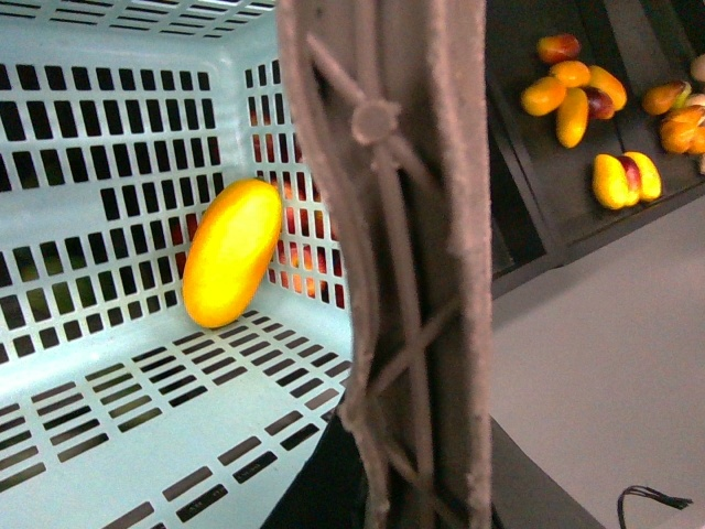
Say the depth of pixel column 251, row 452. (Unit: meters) about 0.219 m
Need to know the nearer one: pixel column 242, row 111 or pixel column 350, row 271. pixel column 350, row 271
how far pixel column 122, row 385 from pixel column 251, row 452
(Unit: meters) about 0.107 m
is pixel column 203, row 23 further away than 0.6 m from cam no
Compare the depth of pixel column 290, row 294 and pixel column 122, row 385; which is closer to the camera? pixel column 122, row 385
